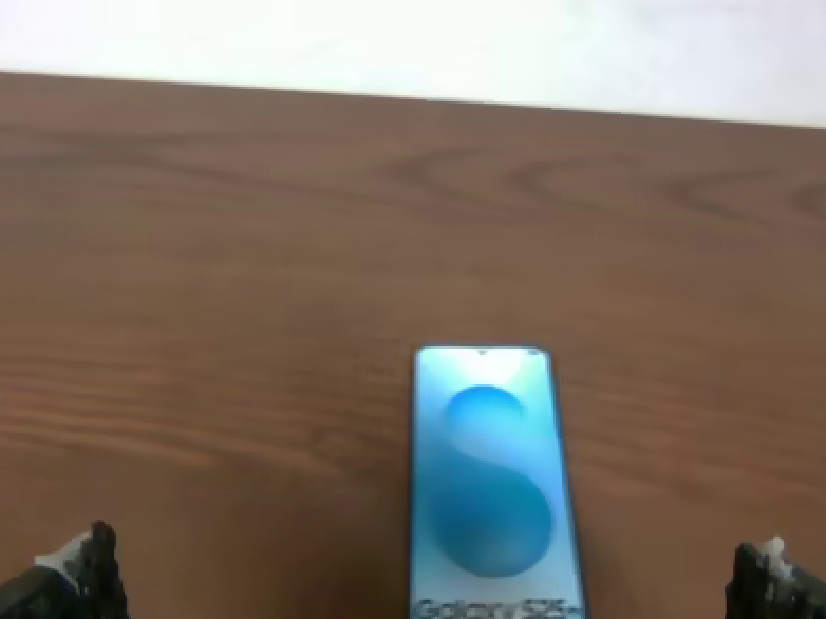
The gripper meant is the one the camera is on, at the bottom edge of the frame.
- fingers to the phone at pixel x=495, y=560 how far
Report lengths in cm.
- 21.1 cm, roughly.
